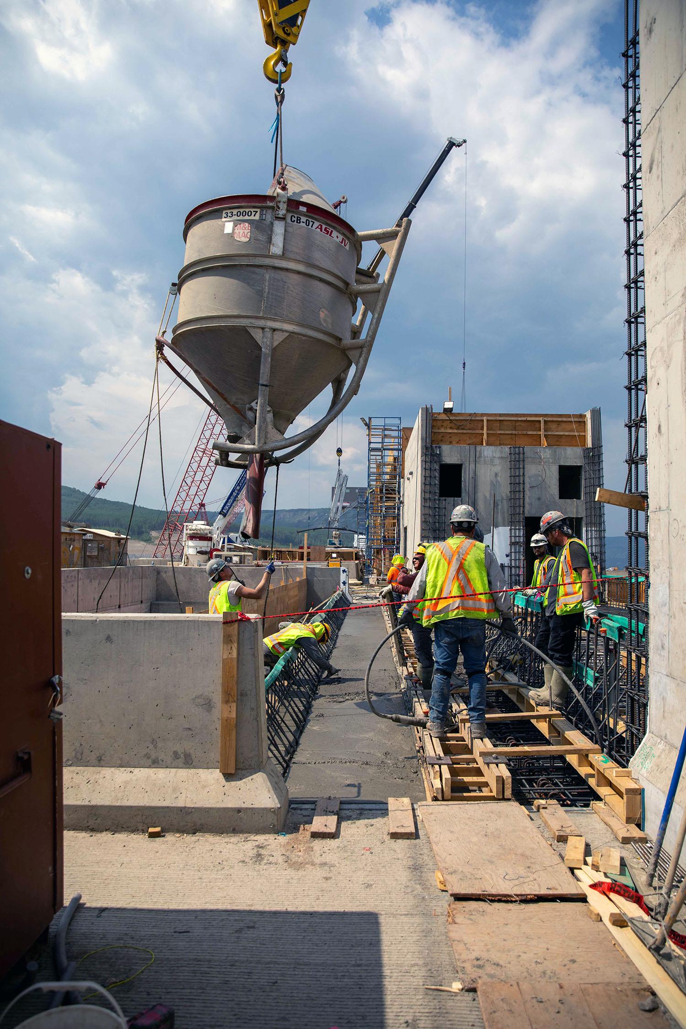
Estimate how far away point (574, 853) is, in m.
3.340
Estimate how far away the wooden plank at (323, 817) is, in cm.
381.6
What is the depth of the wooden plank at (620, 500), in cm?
463.3
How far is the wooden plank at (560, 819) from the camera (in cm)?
369.7
